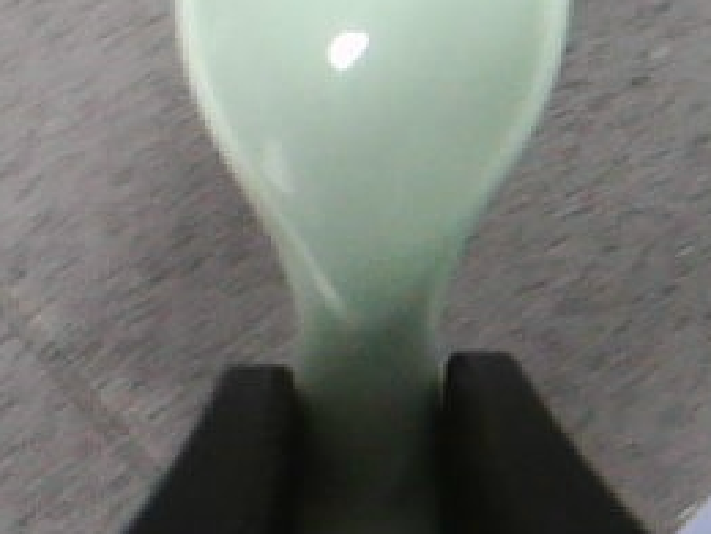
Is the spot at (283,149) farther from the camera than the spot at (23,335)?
no
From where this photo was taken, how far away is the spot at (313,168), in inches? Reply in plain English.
The range from the camera to the spot at (313,168) is 4.4 inches.
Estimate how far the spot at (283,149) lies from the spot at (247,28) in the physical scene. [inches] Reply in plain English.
Taking depth into account, the spot at (247,28) and the spot at (283,149) are 0.4 inches apart.
